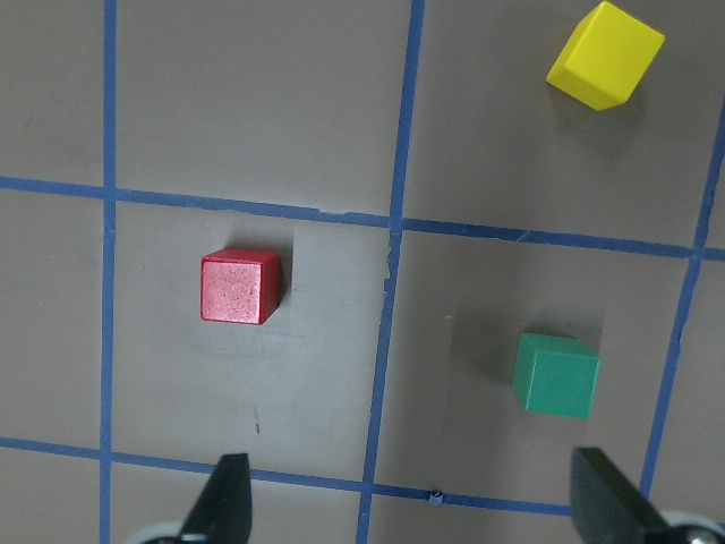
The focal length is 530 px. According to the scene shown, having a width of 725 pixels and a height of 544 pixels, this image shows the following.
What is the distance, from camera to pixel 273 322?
448 mm

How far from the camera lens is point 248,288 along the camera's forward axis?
389 mm

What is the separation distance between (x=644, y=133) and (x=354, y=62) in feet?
0.756

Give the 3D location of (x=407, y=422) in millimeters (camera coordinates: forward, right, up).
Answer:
(457, 36, -129)

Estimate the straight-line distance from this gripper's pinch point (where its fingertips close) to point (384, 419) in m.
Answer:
0.305

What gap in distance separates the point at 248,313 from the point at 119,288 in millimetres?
137

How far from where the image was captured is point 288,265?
0.439 metres

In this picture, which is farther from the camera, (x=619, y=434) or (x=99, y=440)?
(x=99, y=440)

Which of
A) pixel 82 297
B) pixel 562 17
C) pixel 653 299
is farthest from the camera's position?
pixel 82 297

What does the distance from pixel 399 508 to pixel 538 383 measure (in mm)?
180

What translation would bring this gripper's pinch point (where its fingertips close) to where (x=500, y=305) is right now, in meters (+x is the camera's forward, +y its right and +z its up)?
(0.274, 0.099, 0.032)

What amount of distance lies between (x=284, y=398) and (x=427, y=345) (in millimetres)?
133

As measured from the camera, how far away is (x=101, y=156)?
43.1 cm

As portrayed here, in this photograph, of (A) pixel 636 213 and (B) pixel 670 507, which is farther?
(B) pixel 670 507

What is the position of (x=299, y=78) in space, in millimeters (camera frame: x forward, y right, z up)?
(412, -52, 153)

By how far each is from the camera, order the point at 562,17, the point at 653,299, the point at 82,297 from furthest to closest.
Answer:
the point at 82,297 > the point at 653,299 > the point at 562,17

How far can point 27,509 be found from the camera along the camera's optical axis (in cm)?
49.3

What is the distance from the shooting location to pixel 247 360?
45.6cm

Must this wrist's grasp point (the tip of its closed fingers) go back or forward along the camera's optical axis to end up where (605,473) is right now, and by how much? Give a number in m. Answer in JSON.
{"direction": "back", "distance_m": 0.033}

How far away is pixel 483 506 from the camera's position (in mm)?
465

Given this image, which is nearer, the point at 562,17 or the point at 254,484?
the point at 562,17

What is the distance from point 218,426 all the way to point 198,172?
0.728 feet

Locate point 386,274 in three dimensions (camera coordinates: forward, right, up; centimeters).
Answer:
(43.5, 1.8, -0.1)

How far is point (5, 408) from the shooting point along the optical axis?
0.476 metres

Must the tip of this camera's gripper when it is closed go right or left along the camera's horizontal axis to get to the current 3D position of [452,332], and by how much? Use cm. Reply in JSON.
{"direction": "right", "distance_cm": 6.0}

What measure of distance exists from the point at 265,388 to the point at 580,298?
0.906 ft

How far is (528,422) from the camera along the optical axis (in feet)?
1.476
